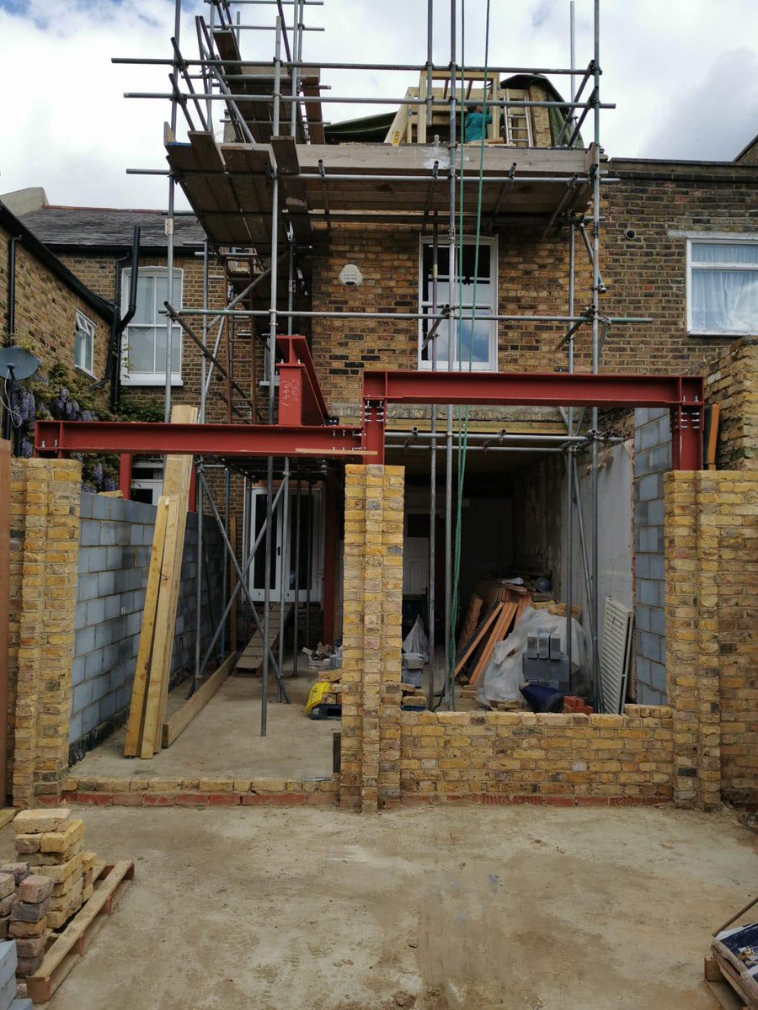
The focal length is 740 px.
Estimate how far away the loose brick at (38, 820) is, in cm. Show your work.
Endpoints: (12, 822), (69, 819)
Real span: about 32.4 cm
Apparent span = sqrt((69 - 12)^2 + (822 - 819)^2) = 57 px
Depth = focal length * real span / apparent span = 740 * 32.4 / 57 = 420.6 cm
